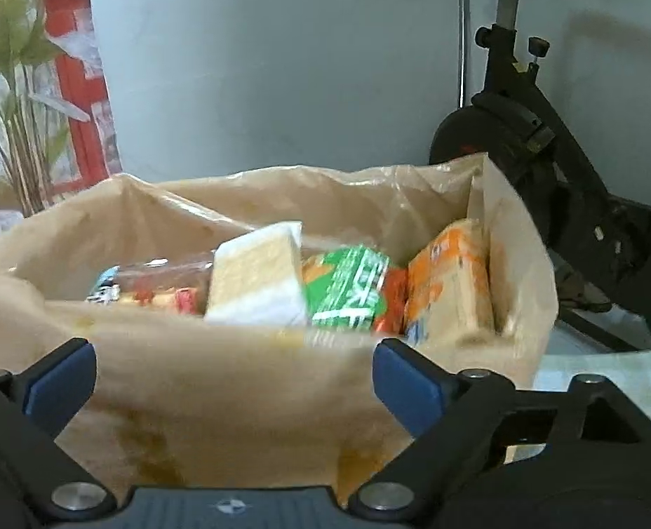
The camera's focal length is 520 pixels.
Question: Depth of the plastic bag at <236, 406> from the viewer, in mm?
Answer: Depth: 199 millimetres.

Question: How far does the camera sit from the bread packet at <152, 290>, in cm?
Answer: Somewhere near 32.3 centimetres.

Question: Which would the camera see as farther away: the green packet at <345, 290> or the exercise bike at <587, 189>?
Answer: The exercise bike is further away.

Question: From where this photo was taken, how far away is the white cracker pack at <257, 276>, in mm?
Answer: Depth: 264 millimetres.

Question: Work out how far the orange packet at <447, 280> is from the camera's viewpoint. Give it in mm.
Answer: 257 millimetres.

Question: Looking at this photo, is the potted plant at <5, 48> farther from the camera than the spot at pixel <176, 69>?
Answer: No

